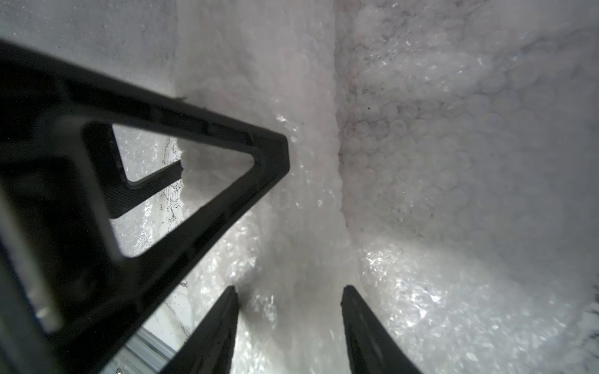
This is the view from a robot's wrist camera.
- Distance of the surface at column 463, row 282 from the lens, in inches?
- 5.0 in from the camera.
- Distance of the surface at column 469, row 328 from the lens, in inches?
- 5.1 in from the camera.
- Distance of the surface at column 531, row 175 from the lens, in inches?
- 4.4 in from the camera.
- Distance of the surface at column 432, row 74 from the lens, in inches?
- 4.9 in from the camera.
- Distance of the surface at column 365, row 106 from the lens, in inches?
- 5.5 in from the camera.
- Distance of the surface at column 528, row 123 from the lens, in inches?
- 4.4 in from the camera.
